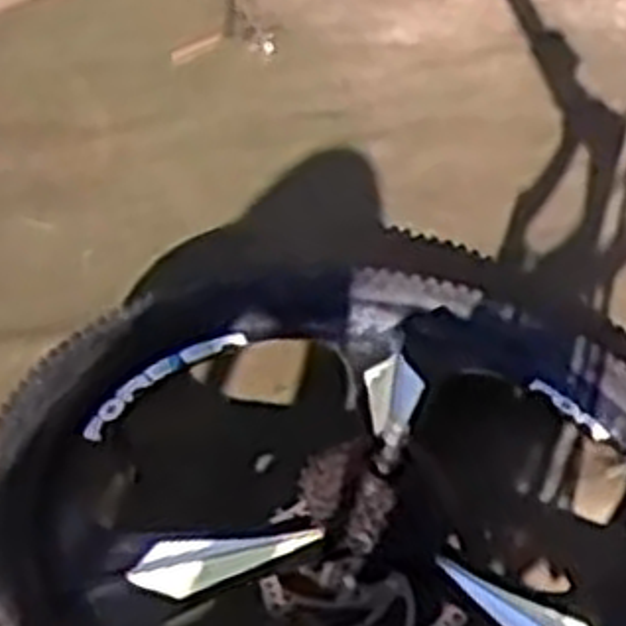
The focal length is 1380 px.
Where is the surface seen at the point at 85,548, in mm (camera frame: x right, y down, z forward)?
(-142, 148, 881)

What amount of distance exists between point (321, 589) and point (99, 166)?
1.814 feet

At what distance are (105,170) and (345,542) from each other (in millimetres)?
572

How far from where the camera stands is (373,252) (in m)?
1.215

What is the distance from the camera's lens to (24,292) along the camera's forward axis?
122.4cm

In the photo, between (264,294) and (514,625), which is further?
(264,294)

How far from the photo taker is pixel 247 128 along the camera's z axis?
137.4 cm

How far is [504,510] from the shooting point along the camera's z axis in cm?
100.3

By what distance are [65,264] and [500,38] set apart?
538 mm

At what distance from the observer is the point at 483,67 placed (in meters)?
1.432

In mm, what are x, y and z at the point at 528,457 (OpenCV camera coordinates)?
(158, 106, 1002)

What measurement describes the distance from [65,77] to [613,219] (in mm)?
577

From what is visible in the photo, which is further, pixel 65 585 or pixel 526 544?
pixel 526 544

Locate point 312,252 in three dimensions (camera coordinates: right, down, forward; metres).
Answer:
(0.000, -0.052, 1.192)

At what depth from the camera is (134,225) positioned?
1.288 meters

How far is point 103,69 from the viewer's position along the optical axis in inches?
56.12

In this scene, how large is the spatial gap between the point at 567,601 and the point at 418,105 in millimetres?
614

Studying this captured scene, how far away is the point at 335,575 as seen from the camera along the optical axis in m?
0.944

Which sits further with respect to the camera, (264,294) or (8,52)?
(8,52)

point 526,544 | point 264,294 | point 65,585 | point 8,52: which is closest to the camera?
point 65,585

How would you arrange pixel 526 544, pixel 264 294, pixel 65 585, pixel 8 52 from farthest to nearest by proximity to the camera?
pixel 8 52
pixel 264 294
pixel 526 544
pixel 65 585

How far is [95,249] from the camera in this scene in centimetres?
126.6

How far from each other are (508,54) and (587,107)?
120mm
